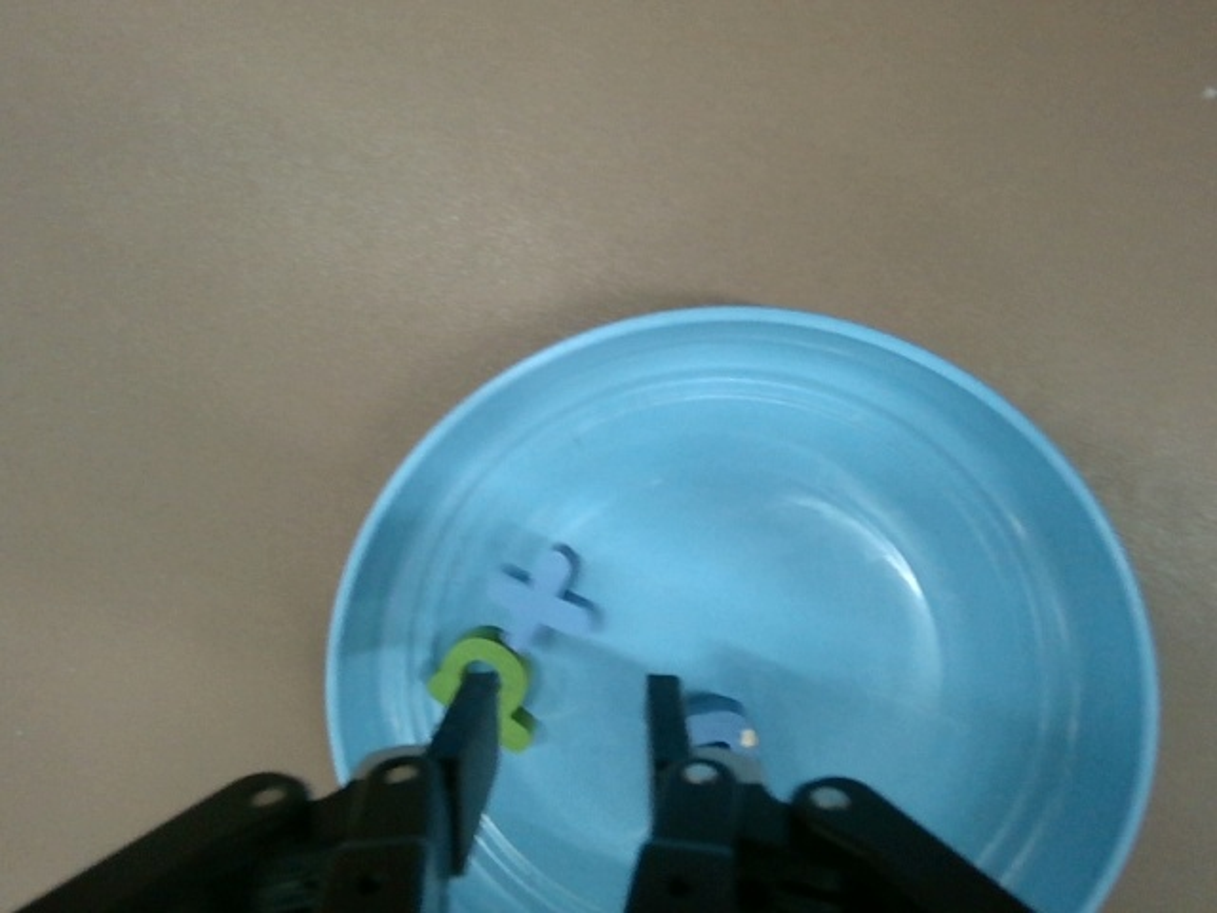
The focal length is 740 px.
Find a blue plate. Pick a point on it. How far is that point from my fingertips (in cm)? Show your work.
Where the fingertips would meet: pixel (568, 743), depth: about 16.4 cm
Blue plate: pixel (822, 531), depth: about 19.0 cm
Forward = object depth - fingertip depth = 19.0 - 16.4 = 2.6 cm
Right of the fingertips: about 6.4 cm
Down from the fingertips: about -4.5 cm
Total distance = sqrt(forward^2 + right^2 + down^2) = sqrt(2.6^2 + 6.4^2 + (-4.5)^2) = 8.2 cm
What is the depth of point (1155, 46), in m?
0.17
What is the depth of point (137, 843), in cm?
9.9
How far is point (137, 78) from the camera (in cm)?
19.4
